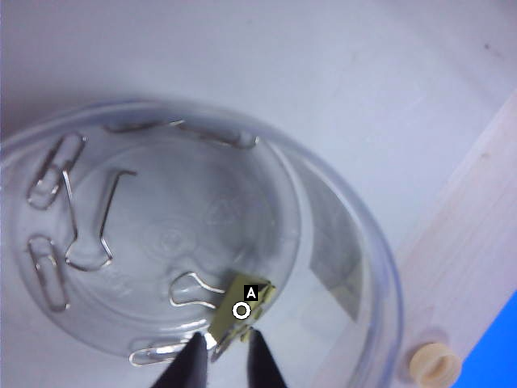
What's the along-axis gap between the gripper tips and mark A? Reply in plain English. I'd say 30 millimeters.
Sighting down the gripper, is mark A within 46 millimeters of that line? Yes
